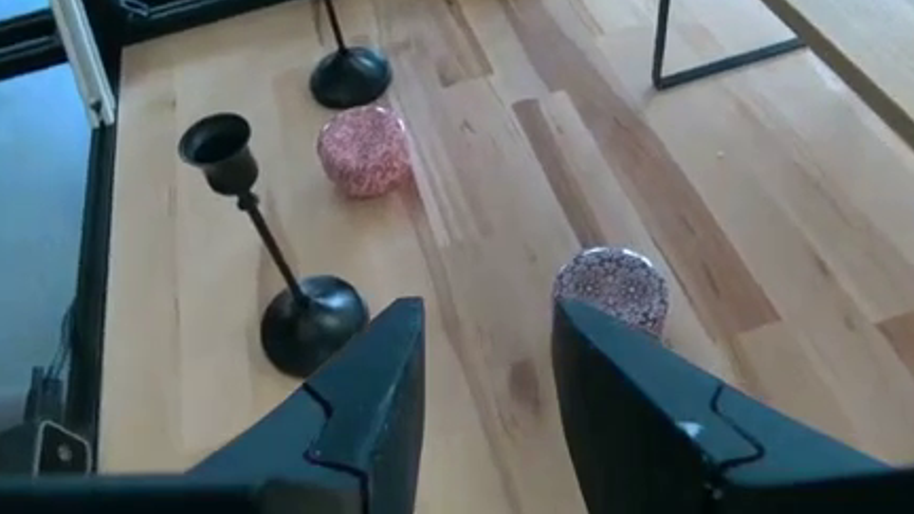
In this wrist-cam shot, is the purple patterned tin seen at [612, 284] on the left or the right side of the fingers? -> right
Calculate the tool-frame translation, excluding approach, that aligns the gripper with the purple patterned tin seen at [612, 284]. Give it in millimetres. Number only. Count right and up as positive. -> (88, -119)
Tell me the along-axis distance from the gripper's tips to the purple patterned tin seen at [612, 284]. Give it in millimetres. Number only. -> 244
